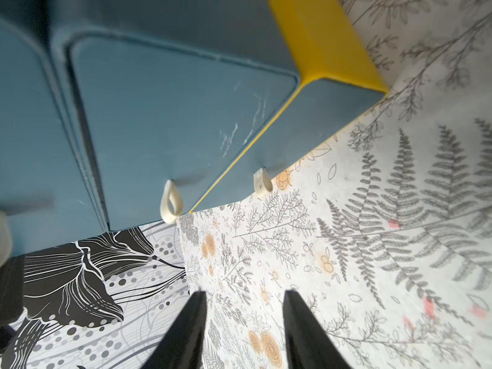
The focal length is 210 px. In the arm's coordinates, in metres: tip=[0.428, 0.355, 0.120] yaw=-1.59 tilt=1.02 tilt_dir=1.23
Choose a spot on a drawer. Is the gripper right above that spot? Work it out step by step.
Drawer: pixel (14, 163)
Where the gripper would land: (363, 245)
Error right in the image: about -0.026 m
Error up in the image: about 0.061 m
Image right, in the arm's axes = (cos(yaw), sin(yaw)) = (cos(-1.59), sin(-1.59)) = (-0.019, -1.000)
Image up, in the arm's axes = (-sin(yaw), cos(yaw)) = (1.000, -0.019)
Move = error right * image right + error up * image up = -0.026 * (-0.019, -1.000) + 0.061 * (1.000, -0.019) = (0.061, 0.025) m
New position = tip + move = (0.428, 0.355) + (0.061, 0.025) = (0.489, 0.380) m
Distance to move = sqrt(0.061^2 + 0.025^2) = 0.066 m
Lined up (within 0.02 m)? 0.066 >= 0.02, so no
